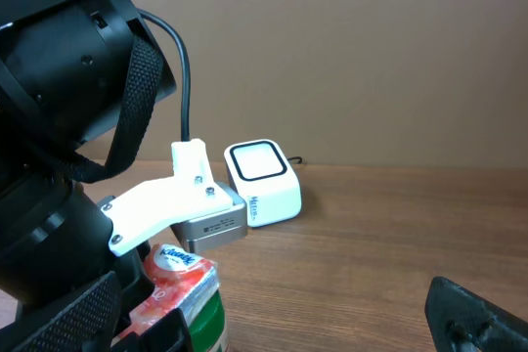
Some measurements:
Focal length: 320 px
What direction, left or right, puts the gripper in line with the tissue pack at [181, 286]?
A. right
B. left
B
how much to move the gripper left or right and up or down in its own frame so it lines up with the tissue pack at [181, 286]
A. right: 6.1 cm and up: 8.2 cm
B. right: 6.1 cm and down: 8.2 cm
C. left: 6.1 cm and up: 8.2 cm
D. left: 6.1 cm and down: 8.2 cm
D
